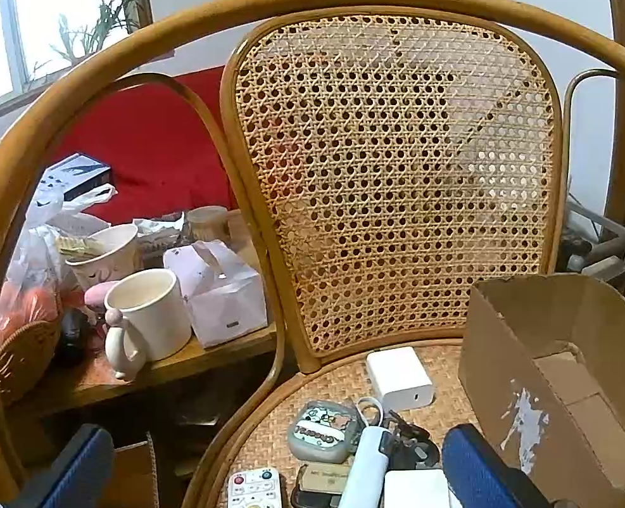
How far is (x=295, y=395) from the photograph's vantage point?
0.40m

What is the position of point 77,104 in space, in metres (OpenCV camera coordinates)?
(-0.186, -0.131, 0.263)

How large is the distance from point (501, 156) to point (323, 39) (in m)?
0.23

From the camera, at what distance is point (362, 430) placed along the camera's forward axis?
32.2 cm

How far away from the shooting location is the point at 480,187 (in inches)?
16.04

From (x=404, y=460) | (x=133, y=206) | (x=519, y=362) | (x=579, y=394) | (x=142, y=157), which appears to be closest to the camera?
(x=519, y=362)

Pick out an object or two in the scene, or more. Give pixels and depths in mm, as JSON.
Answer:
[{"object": "round rattan chair", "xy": [410, 204], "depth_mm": 410}, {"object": "wall plug adapter", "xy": [416, 505], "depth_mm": 219}, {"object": "pale blue tube", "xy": [359, 493], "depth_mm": 244}]

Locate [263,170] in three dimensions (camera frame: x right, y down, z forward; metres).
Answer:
(-0.047, -0.084, 0.383)

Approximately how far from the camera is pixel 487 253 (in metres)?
0.42

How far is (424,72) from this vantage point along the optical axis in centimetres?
38.4

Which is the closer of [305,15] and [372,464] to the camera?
[372,464]

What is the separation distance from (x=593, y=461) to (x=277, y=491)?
23.1cm

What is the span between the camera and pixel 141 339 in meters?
0.44

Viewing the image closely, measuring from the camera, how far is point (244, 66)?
1.180 ft

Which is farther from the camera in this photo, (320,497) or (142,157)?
(142,157)

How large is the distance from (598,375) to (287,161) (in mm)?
407

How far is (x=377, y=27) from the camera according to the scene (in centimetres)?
37.6

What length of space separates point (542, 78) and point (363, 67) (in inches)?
8.60
